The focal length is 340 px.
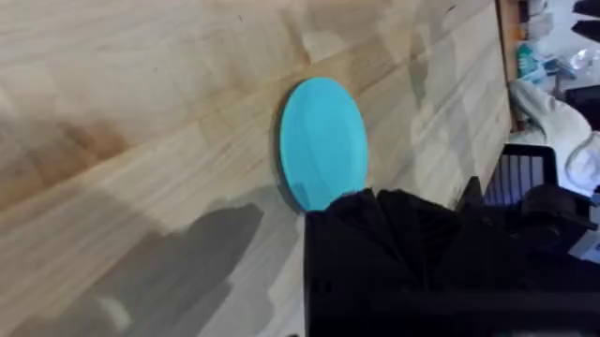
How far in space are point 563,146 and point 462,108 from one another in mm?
1237

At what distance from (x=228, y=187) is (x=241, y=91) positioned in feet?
0.210

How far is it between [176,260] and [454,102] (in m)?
0.509

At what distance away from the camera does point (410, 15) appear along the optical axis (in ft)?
1.417

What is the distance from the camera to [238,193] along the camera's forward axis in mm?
218

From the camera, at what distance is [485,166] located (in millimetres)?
673

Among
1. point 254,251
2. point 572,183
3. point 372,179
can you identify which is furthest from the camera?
point 572,183

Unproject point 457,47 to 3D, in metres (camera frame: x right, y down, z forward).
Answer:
(0.266, -0.208, 0.568)

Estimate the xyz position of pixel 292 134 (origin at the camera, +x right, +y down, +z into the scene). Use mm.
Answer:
(-4, -28, 251)

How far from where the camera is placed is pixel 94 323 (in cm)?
15.4

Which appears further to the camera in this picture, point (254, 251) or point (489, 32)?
point (489, 32)

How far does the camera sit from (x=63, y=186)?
0.484 ft

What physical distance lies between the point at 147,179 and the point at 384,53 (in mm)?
299

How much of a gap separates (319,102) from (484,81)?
0.571 meters

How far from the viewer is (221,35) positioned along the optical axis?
21.4 centimetres

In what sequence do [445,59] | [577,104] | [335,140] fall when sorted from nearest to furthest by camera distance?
[335,140]
[445,59]
[577,104]

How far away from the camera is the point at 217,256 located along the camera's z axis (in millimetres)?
204

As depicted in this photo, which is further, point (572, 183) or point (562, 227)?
point (572, 183)

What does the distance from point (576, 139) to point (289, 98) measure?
1.701m

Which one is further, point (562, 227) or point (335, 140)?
point (562, 227)

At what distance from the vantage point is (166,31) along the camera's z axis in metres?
0.186

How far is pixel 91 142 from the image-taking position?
157 millimetres

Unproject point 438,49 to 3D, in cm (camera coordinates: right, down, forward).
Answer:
(20.8, -18.1, 50.3)
